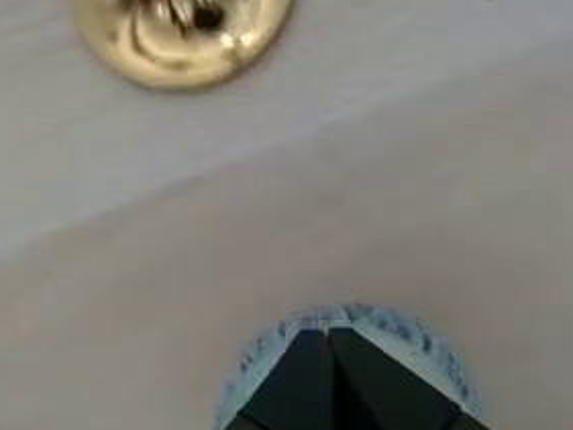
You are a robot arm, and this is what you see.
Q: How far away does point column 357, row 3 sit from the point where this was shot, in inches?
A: 7.2 inches
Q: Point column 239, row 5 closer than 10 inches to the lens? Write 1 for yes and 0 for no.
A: 1
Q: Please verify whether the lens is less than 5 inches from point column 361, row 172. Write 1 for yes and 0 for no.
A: 0
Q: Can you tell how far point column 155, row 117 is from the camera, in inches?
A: 7.4 inches
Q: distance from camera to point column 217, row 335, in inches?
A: 7.1 inches
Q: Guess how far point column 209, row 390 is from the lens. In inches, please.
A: 7.0 inches
